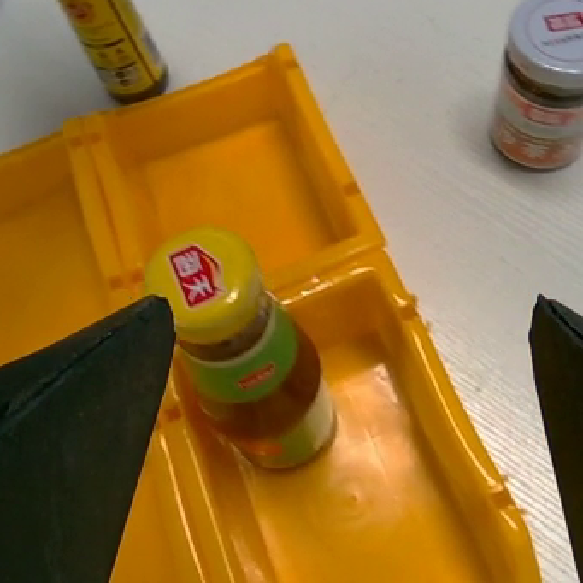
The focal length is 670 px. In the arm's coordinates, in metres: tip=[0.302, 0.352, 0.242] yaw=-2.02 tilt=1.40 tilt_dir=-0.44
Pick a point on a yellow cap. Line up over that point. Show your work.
Yellow cap: pixel (207, 279)
Where the gripper would land: (385, 486)
Gap right in the picture: about -0.044 m
Gap up in the picture: about 0.024 m
Picture right, in the arm's axes = (cos(yaw), sin(yaw)) = (cos(-2.02), sin(-2.02)) = (-0.434, -0.901)
Picture up, in the arm's axes = (-sin(yaw), cos(yaw)) = (0.901, -0.434)
Move = gap right * picture right + gap up * picture up = -0.044 * (-0.434, -0.901) + 0.024 * (0.901, -0.434) = (0.041, 0.029) m
New position = tip + move = (0.302, 0.352) + (0.041, 0.029) = (0.343, 0.381) m
Distance to move = sqrt(0.041^2 + 0.029^2) = 0.050 m
Lined up already (within 0.02 m)? 0.050 >= 0.02, so no
